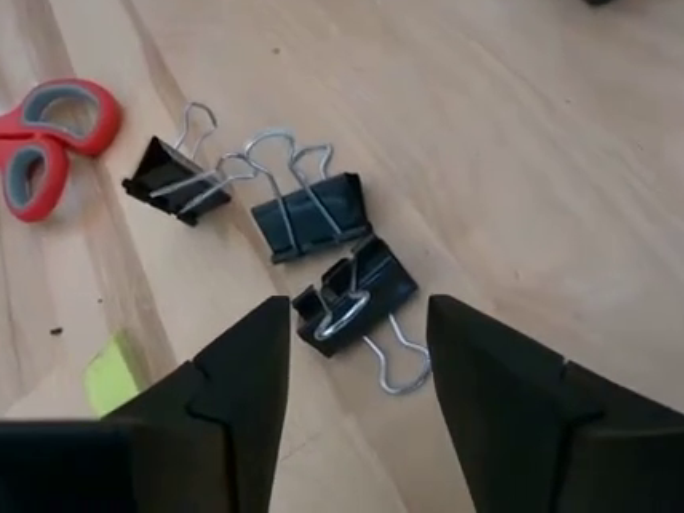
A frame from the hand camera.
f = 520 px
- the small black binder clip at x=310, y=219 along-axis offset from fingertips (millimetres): 51
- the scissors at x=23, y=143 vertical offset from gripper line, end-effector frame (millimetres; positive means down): -7
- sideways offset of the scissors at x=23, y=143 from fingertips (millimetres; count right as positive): -147
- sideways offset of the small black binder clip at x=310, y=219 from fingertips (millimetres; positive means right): -10
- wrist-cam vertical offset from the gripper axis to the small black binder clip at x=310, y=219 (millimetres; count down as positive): -3
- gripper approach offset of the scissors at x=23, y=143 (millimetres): 148
